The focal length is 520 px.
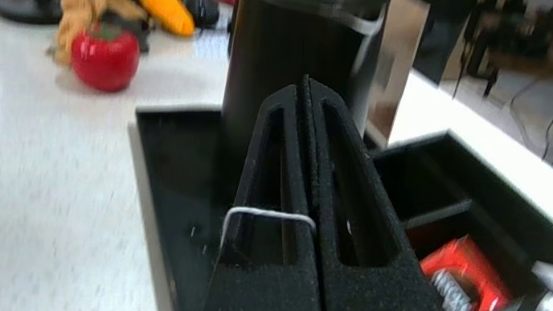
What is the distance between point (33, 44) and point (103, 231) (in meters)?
0.40

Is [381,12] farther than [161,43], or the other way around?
[161,43]

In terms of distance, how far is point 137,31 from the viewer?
716 millimetres

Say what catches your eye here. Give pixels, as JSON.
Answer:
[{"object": "string", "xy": [265, 214]}]

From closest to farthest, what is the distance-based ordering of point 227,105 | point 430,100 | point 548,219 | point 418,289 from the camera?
point 418,289, point 548,219, point 227,105, point 430,100

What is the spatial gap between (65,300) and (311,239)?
30.6 cm

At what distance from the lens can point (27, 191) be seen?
0.43 m

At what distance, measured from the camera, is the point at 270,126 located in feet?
0.37

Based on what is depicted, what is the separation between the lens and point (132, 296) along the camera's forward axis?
1.163 feet

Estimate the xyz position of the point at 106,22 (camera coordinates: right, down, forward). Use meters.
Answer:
(-0.234, -0.182, 0.685)

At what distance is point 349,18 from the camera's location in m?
0.36

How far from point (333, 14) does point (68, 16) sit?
0.44 meters

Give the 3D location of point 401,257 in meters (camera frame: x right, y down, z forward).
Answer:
(0.019, 0.016, 0.082)

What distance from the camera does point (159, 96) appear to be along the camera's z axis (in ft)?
2.00

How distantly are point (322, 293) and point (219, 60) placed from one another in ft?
2.23

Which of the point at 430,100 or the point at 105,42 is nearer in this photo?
the point at 105,42

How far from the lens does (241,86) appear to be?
0.42 metres

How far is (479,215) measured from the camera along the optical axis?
34.6 cm
